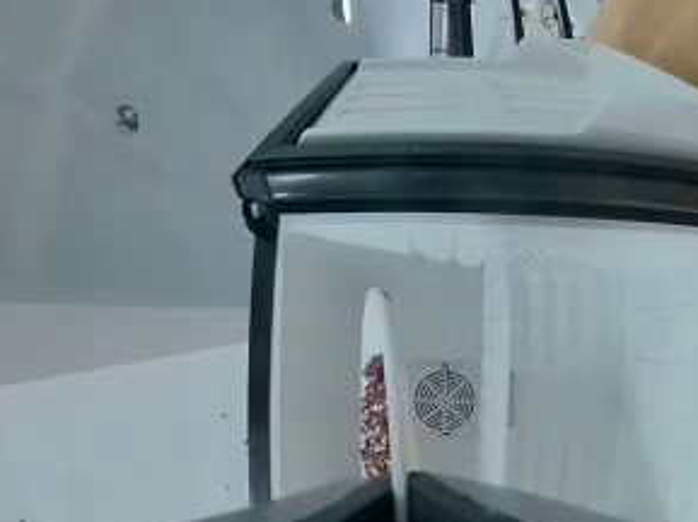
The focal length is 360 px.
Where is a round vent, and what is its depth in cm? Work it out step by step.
Location: (443, 399)
Edges: (422, 379), (465, 422)
Span in pixels = √((465 - 422)² + (422 - 379)²) = 61 px
Physical span ≈ 8.1 cm
Distance = focal length · physical span / span in pixels = 360 · 8.1 / 61 = 47.8 cm
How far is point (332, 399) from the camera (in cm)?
41.6
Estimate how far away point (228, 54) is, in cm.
326.5
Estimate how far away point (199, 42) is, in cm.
282.8
